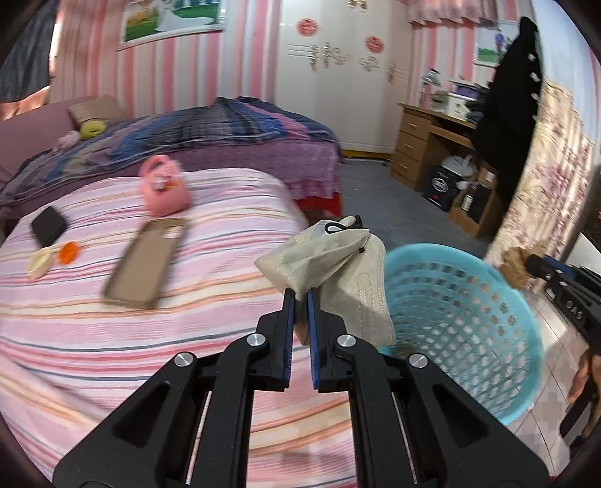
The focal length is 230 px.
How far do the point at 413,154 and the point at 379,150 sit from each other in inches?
31.46

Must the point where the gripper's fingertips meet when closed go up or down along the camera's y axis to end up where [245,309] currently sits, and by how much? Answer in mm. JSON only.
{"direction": "down", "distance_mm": 27}

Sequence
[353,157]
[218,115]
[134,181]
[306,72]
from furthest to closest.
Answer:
[353,157]
[306,72]
[218,115]
[134,181]

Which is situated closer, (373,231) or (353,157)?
(373,231)

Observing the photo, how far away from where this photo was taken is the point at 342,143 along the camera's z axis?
7.689 ft

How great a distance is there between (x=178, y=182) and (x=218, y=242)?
0.377 feet

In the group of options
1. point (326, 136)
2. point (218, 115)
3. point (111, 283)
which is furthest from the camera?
point (218, 115)

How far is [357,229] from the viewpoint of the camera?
14.9cm

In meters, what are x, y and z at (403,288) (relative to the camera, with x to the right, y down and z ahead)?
(0.146, 0.071, 0.301)

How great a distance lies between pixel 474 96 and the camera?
3.947ft

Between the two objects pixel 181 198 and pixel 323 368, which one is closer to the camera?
pixel 323 368

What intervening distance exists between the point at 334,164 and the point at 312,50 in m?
1.667

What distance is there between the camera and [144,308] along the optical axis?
181 mm

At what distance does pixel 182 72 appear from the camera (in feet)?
6.137

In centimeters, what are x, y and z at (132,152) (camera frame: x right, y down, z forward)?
(-66.3, -34.4, 69.6)

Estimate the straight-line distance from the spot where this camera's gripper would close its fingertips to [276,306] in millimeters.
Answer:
77

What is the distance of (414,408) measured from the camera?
47 mm

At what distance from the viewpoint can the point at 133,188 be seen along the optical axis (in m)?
0.353

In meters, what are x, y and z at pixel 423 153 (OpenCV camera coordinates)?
(1.018, -0.710, 1.640)

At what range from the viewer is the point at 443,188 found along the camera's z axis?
61.27 inches

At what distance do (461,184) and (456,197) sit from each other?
0.350 ft

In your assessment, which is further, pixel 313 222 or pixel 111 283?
pixel 313 222

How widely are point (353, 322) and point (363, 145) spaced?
2.633 m

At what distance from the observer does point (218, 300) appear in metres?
0.199

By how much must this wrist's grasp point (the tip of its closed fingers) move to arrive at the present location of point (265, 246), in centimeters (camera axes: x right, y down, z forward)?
(-3.9, -2.7, 12.9)

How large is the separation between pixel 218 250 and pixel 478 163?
1.884 m

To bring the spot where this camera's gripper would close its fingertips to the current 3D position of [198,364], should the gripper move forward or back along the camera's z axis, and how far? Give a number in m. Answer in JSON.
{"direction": "back", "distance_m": 0.068}
